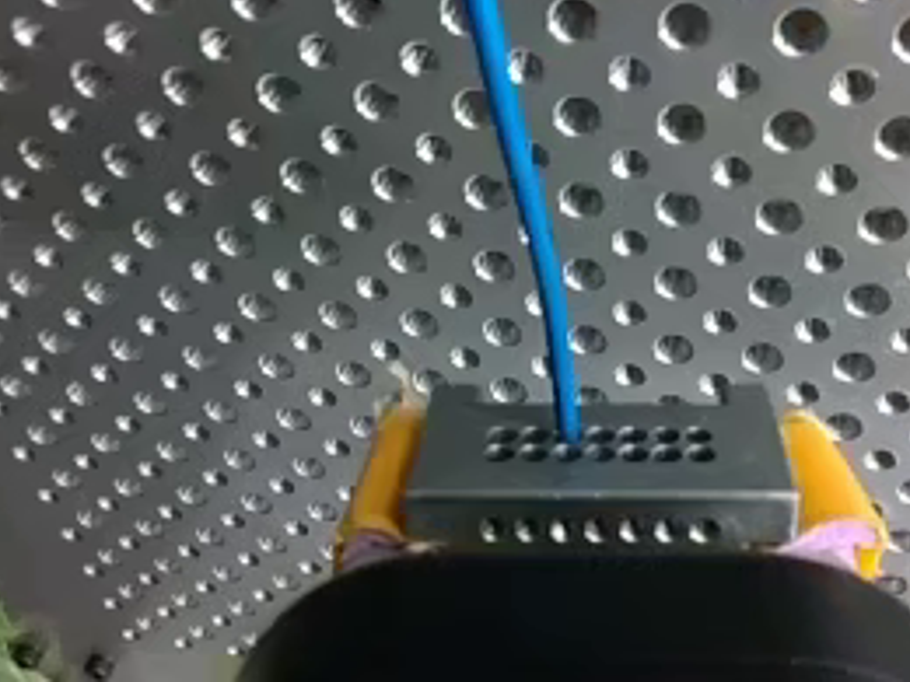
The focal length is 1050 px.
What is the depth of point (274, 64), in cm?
20.7
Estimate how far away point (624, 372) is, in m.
0.25
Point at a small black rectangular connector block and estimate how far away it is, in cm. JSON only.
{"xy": [670, 480], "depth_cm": 10.8}
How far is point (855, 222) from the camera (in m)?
0.21
